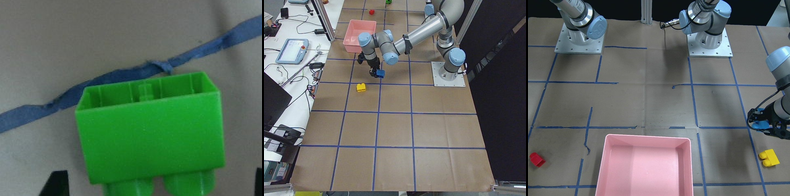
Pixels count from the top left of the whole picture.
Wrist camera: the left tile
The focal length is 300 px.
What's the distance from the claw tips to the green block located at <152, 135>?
3.9 cm.
